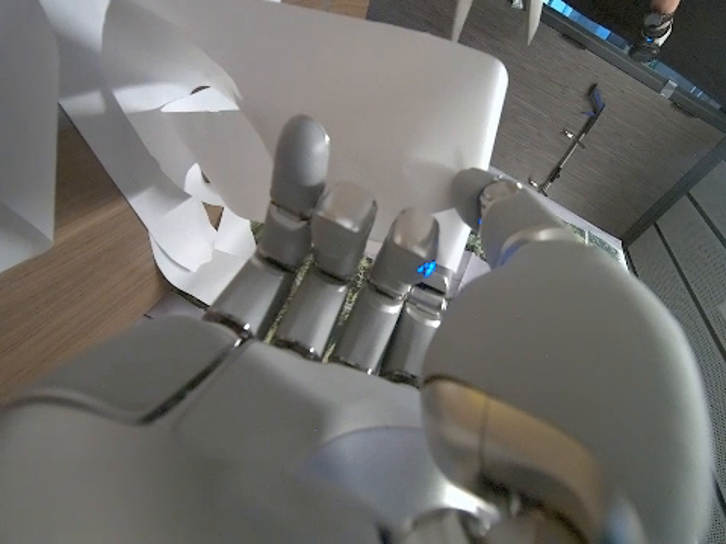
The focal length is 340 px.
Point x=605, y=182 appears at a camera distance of 77 inches.
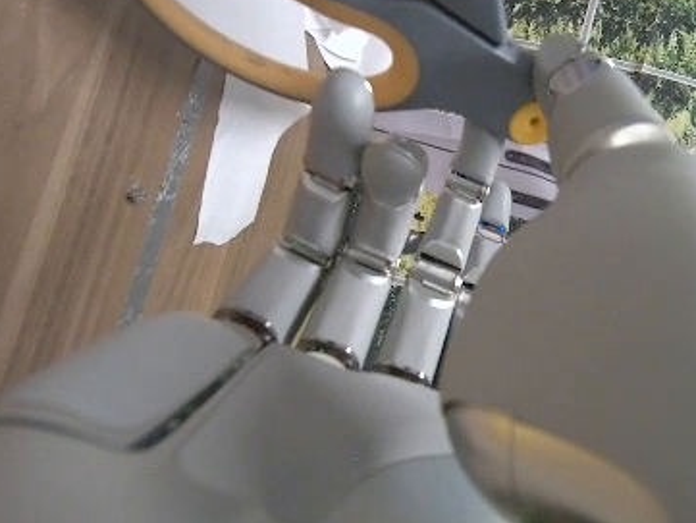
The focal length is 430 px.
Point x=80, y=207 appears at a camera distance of 11 inches.
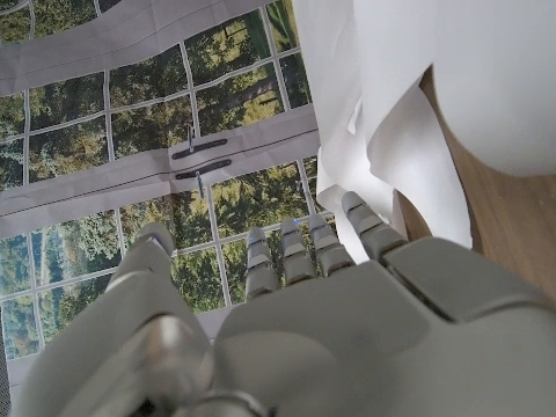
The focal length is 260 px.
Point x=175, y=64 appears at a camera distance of 24 inches.
